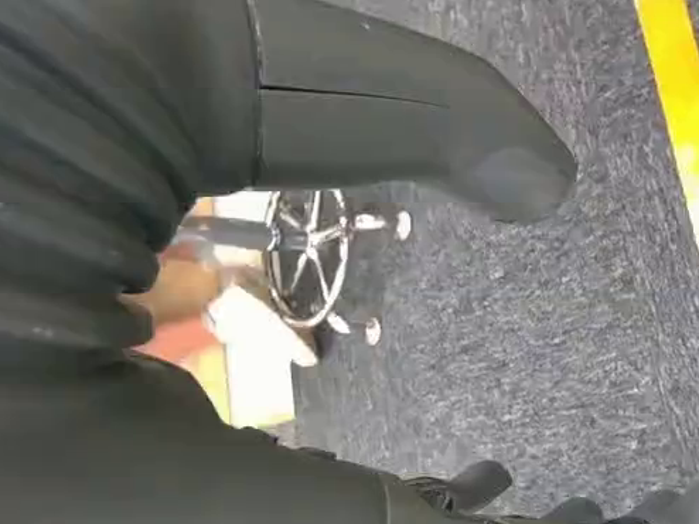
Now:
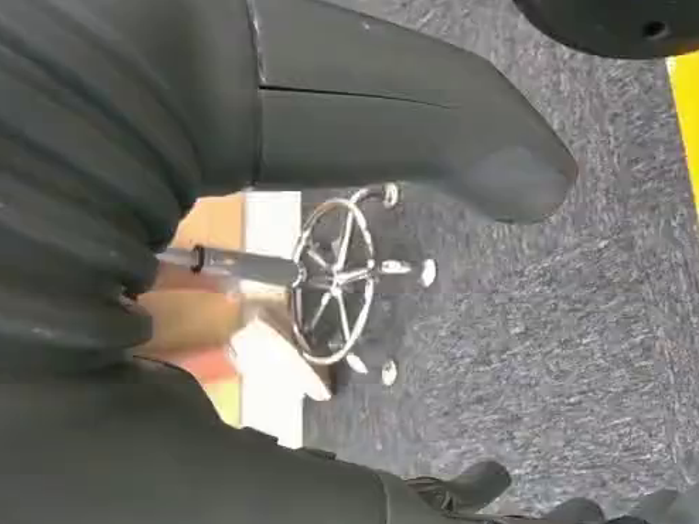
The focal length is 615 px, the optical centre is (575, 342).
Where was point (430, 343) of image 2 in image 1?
[411, 297]
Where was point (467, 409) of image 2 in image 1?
[453, 360]
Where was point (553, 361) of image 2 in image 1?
[535, 303]
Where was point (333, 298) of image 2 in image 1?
[309, 258]
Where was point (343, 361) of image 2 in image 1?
[325, 323]
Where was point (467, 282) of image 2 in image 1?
[443, 231]
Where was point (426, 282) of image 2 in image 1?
[402, 235]
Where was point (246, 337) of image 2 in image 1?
[225, 304]
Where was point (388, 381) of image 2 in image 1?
[373, 340]
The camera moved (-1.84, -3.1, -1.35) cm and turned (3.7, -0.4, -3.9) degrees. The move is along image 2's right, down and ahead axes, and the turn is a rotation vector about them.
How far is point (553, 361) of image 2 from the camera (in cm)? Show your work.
Match in image 1: (535, 303)
Lens distortion: small
Corrected for the turn = (535, 303) rotated by (-3.7, 0.4, 3.9) degrees = (541, 340)
Parallax in y = 340 - 361 = -21 px
Pixels from centre = 340 - 342 = -2 px
Depth = (focal length · move down - pixels from centre · move ahead) / parallax = (615 · (-3.1) - (-2) · (-1.35)) / (-21) = (-1906.5 - 2.7) / (-21) = -1909.2 / (-21) = 90.9 cm
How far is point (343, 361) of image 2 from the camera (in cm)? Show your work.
Match in image 1: (325, 323)
Lens distortion: small
Corrected for the turn = (325, 323) rotated by (-3.7, 0.4, 3.9) degrees = (331, 346)
Parallax in y = 346 - 361 = -15 px
Pixels from centre = 346 - 342 = 4 px
Depth = (focal length · move down - pixels from centre · move ahead) / parallax = (615 · (-3.1) - 4 · (-1.35)) / (-15) = (-1906.5 - (-5.4)) / (-15) = -1901.1 / (-15) = 126.7 cm
